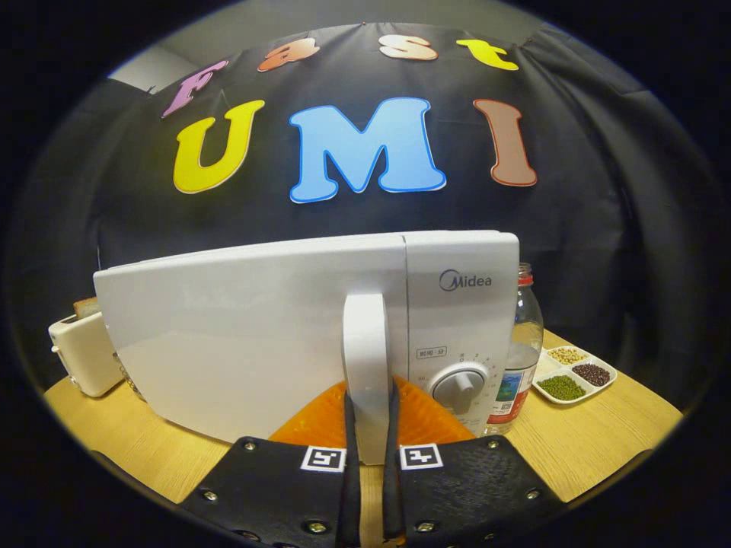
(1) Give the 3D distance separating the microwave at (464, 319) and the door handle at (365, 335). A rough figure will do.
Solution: about 0.06 meters
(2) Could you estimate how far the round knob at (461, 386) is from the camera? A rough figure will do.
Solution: about 0.13 meters
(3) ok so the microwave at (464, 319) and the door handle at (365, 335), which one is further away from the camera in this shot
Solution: the microwave
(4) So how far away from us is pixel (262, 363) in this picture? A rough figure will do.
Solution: about 0.14 meters
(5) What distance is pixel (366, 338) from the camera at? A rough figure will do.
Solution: about 0.11 meters
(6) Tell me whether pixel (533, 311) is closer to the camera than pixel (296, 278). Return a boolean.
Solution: false
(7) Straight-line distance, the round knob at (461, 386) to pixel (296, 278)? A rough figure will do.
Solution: about 0.12 meters
